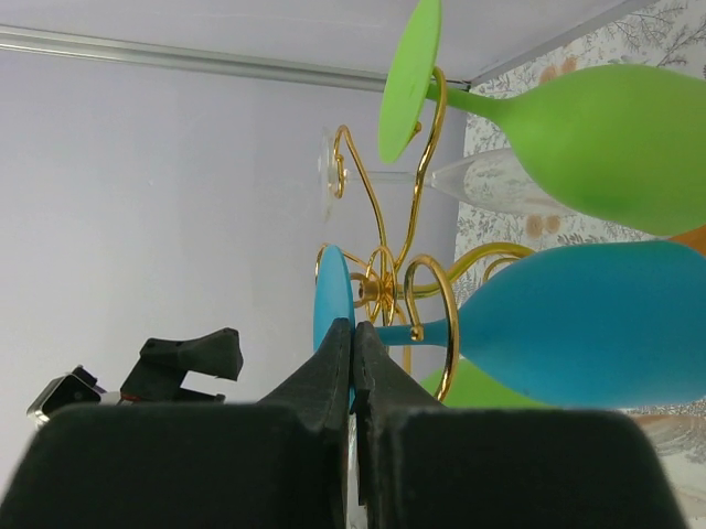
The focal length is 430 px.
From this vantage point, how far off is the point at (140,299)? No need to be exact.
82 centimeters.
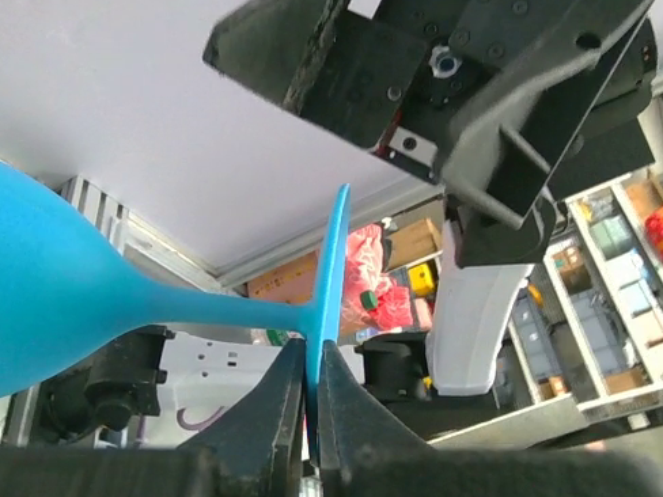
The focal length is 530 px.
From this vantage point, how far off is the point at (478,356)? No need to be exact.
45 centimeters.
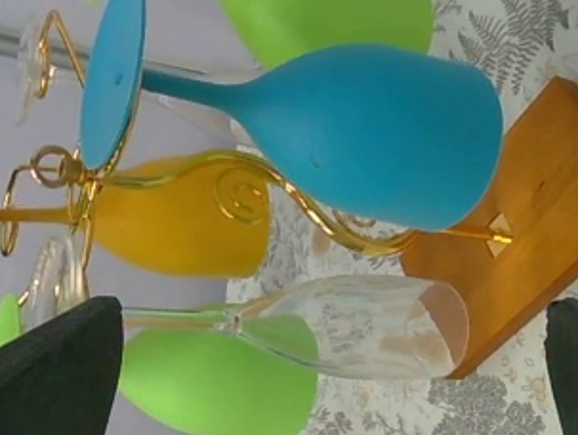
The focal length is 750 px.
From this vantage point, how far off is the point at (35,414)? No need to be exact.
11 centimeters.
